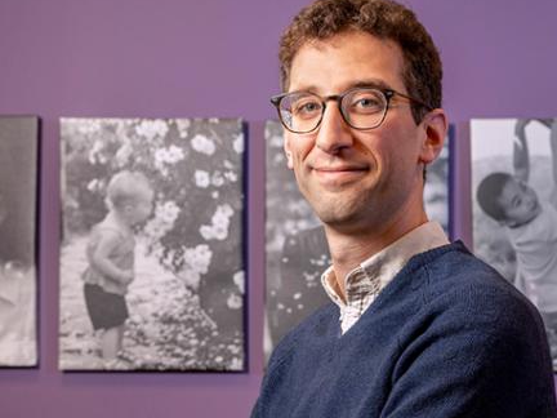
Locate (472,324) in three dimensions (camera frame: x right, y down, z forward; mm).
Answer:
(255, 152, 1238)

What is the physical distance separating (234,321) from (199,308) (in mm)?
105

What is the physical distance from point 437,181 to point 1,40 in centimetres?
133

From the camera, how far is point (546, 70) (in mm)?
2680

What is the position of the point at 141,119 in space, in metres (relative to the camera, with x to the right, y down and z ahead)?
(-0.39, -0.26, 2.77)

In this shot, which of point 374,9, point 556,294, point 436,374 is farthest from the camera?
point 556,294

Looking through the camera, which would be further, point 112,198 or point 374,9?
point 112,198

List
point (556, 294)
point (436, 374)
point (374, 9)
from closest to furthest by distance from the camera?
point (436, 374)
point (374, 9)
point (556, 294)

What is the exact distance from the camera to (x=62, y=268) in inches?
109

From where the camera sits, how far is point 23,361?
9.18ft

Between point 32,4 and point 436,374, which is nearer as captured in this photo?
point 436,374

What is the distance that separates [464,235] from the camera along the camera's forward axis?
2.68m

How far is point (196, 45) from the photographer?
280 centimetres

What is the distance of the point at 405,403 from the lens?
123 centimetres

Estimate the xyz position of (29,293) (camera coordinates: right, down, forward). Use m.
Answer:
(-0.71, 0.24, 2.80)

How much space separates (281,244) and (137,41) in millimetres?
726

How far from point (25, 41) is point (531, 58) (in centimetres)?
147

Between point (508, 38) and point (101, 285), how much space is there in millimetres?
1362

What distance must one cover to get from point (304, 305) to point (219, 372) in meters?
0.31

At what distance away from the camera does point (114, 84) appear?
282cm

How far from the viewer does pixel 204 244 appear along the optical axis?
2.73 meters

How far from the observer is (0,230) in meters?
2.80

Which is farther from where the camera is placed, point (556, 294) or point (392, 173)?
point (556, 294)
